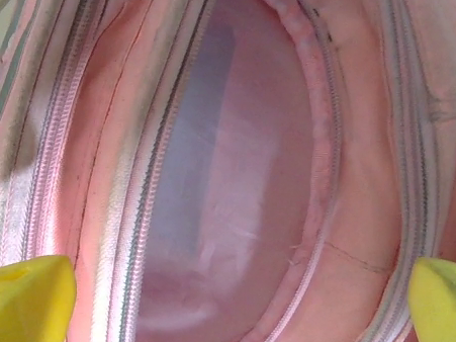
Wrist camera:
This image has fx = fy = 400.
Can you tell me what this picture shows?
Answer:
It shows a close-up of an open pink fabric bag or pouch with several zippers, with yellow gripper tips at the lower left and right edges.
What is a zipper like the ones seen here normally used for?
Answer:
It is used to open and close a bag or compartment.
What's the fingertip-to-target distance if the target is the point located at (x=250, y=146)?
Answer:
10.0 centimetres
